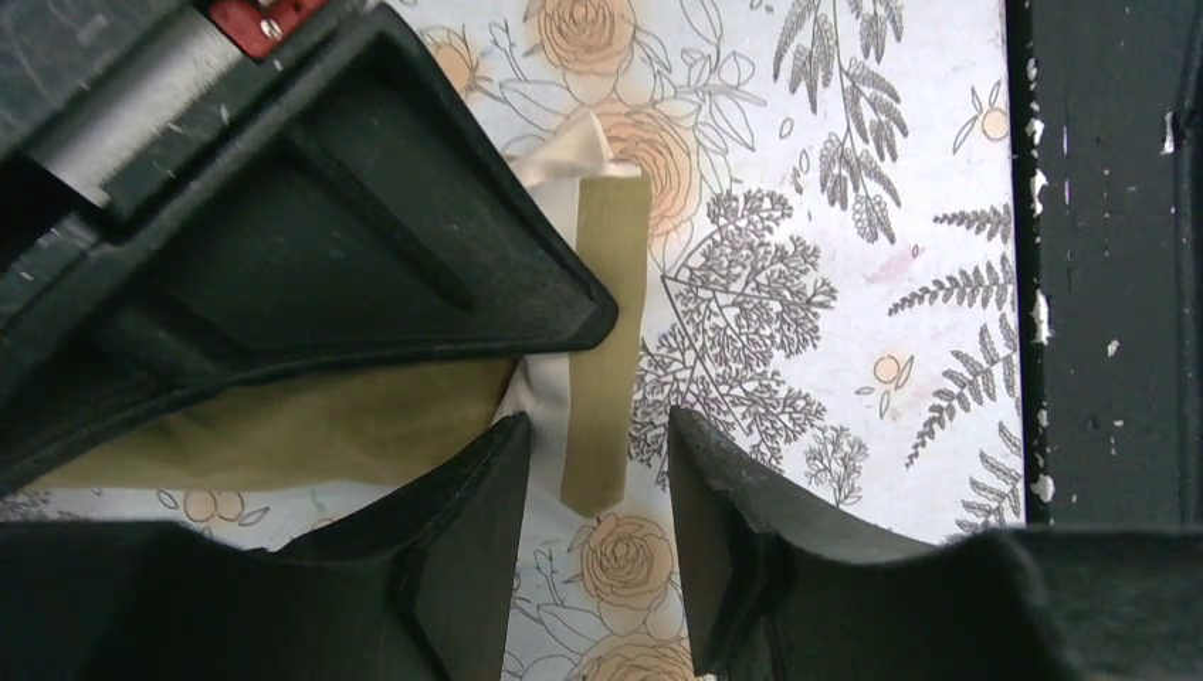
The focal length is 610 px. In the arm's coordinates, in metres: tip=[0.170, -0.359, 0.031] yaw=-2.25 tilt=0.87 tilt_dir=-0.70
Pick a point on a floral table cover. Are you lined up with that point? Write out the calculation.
Floral table cover: at (807, 117)
Where the gripper would land if lowered vertically: (595, 420)
Error right in the picture ≈ 0.057 m
Error up in the picture ≈ 0.081 m
Picture right, in the arm's axes = (cos(yaw), sin(yaw)) = (cos(-2.25), sin(-2.25)) = (-0.628, -0.778)
Picture up, in the arm's axes = (-sin(yaw), cos(yaw)) = (0.778, -0.628)
Move = error right × picture right + error up × picture up = 0.057 × (-0.628, -0.778) + 0.081 × (0.778, -0.628) = (0.027, -0.095) m
Goal = tip + move = (0.170, -0.359) + (0.027, -0.095) = (0.197, -0.454) m
Length of the move = √(0.027² + (-0.095)²) = 0.099 m
Lined up (within 0.02 m)? 0.099 ≥ 0.02, so no
